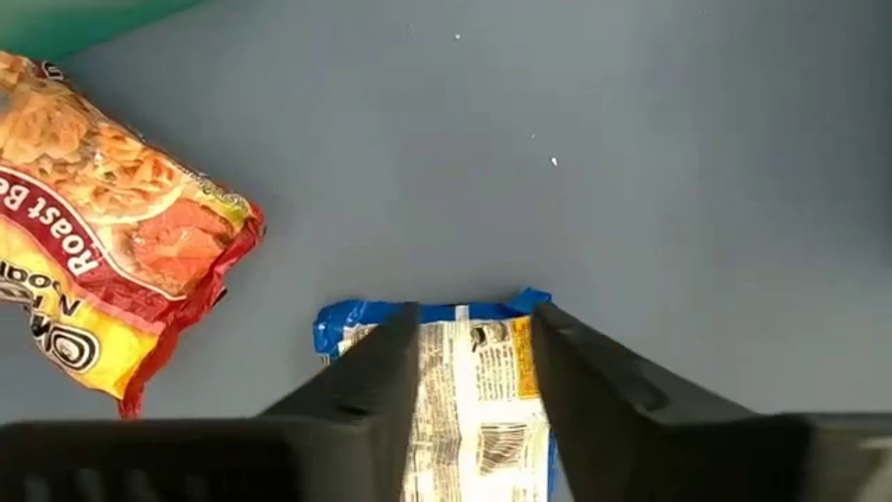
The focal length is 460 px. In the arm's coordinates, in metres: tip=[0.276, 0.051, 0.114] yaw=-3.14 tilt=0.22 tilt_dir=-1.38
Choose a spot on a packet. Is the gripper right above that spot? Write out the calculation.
Packet: pixel (126, 232)
Spot straight below the gripper: (473, 255)
Error right in the picture ~ -0.135 m
Error up in the picture ~ 0.015 m
Picture right, in the arm's axes = (cos(yaw), sin(yaw)) = (cos(-3.14), sin(-3.14)) = (-1.000, -0.002)
Picture up, in the arm's axes = (-sin(yaw), cos(yaw)) = (0.002, -1.000)
Move = error right * picture right + error up * picture up = -0.135 * (-1.000, -0.002) + 0.015 * (0.002, -1.000) = (0.135, -0.015) m
Target = tip + move = (0.276, 0.051) + (0.135, -0.015) = (0.411, 0.036) m
Length of the move = sqrt(0.135**2 + (-0.015)**2) = 0.136 m
Lined up (within 0.02 m)? 0.136 >= 0.02, so no
